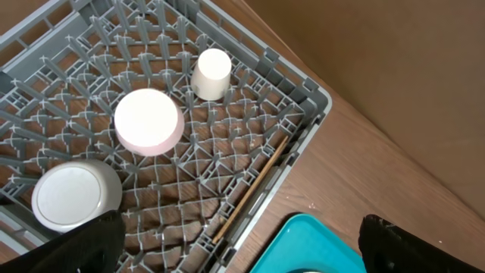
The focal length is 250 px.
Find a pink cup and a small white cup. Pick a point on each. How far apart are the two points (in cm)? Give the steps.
Pink cup: pixel (148, 122), depth ≈ 39.8 cm
Small white cup: pixel (211, 73), depth ≈ 41.8 cm
Difference in the image plane ≈ 13.1 cm
Depth difference = 41.8 − 39.8 = 2.0 cm
Total distance = √(difference in the image plane² + depth difference²) = √(13.1² + 2.0²) = 13.3 cm
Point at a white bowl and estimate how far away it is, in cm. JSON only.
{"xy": [76, 196], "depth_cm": 35.0}
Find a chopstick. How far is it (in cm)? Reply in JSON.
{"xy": [250, 190], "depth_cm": 47.9}
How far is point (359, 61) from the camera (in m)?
0.490
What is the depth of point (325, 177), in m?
0.545
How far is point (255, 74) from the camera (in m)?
0.537
